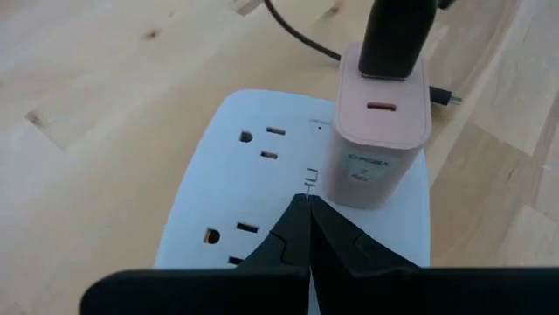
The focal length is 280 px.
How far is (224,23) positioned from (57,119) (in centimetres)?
12.4

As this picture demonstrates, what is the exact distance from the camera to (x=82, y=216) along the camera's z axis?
14.1cm

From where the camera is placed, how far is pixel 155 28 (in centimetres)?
19.8

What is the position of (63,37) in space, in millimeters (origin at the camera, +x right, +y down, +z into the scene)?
(-149, -84, 191)

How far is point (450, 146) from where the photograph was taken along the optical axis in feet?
0.55

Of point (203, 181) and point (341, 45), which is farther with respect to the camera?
point (341, 45)

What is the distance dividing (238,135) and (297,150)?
0.03 metres

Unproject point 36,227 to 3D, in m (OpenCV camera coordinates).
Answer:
(-0.120, 0.033, 0.137)

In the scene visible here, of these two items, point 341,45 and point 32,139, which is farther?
point 341,45

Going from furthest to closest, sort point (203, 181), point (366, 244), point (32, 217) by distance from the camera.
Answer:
point (32, 217), point (203, 181), point (366, 244)

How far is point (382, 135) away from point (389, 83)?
0.02 m

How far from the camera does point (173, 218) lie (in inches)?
4.11

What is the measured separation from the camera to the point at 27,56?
0.597ft

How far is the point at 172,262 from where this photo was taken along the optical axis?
0.321 feet

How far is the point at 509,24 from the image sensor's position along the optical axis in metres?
0.22

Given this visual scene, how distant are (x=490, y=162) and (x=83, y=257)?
0.733ft

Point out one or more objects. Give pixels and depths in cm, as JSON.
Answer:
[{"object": "pale pink block-shaped charger", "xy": [381, 143], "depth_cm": 7.2}, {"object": "black USB plug", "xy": [395, 39], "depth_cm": 7.0}, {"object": "flat white plastic power strip", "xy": [217, 189], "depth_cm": 10.9}]

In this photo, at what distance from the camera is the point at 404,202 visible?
0.11m
